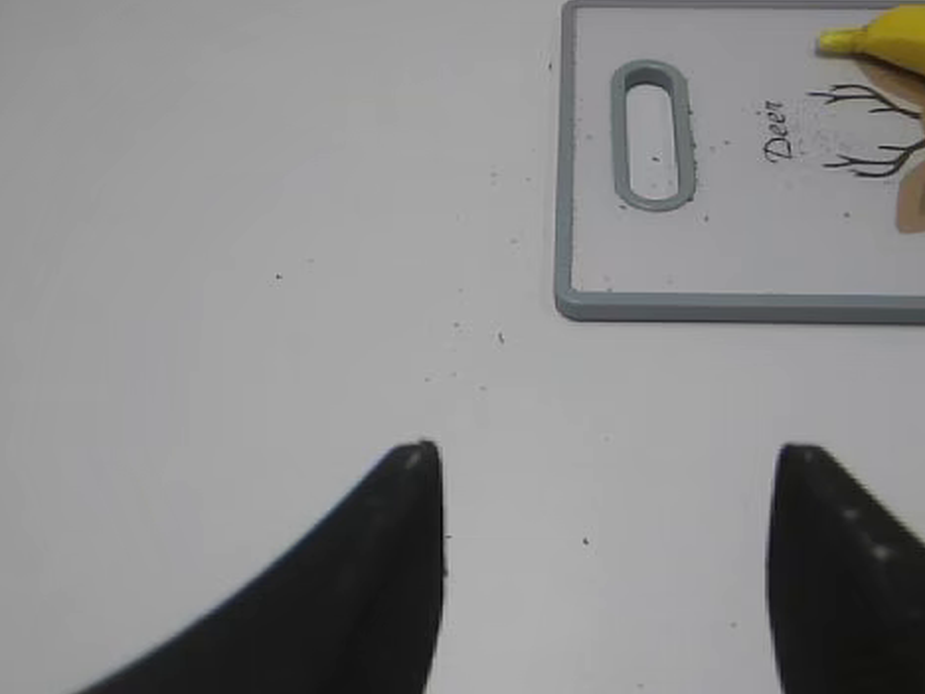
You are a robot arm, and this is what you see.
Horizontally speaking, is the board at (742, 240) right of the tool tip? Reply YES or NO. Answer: YES.
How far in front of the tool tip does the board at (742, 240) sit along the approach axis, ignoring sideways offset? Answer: About 0.322 metres.
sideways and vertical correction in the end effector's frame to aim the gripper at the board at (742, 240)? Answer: 0.067 metres to the right, then 0.076 metres down.
